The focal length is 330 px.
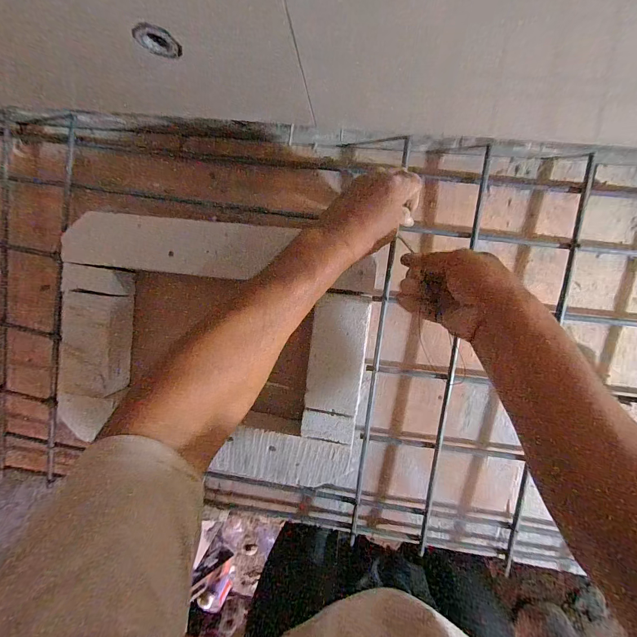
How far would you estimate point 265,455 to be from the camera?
0.47 m

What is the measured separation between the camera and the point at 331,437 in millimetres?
450

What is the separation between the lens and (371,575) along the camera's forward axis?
21.53 inches

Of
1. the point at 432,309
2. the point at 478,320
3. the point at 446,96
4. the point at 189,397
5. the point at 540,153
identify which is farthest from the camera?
the point at 446,96

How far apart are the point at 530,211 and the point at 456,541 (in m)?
0.51

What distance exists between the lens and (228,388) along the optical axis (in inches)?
10.83

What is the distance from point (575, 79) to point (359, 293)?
41.3 centimetres

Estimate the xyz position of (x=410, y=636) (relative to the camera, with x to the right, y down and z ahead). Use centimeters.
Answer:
(7.3, 25.2, 25.9)

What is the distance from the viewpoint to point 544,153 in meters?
0.42

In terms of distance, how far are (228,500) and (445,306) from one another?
1.523ft

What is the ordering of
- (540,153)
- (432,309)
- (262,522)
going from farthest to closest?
1. (262,522)
2. (540,153)
3. (432,309)

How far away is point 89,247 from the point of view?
1.526 feet

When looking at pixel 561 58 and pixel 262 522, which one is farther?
pixel 262 522

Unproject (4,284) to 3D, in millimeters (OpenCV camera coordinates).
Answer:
(-501, -54, 521)

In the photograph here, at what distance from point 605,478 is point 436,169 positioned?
1.318 ft

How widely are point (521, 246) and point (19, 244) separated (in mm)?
778

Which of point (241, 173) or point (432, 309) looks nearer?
point (432, 309)

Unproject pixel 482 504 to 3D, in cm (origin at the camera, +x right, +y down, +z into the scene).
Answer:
(25.3, 28.6, 50.2)

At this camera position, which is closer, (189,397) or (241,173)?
(189,397)

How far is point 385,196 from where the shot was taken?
0.34m

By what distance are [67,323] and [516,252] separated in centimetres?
66.7

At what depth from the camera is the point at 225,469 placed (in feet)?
1.54

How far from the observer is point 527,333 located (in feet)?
0.95
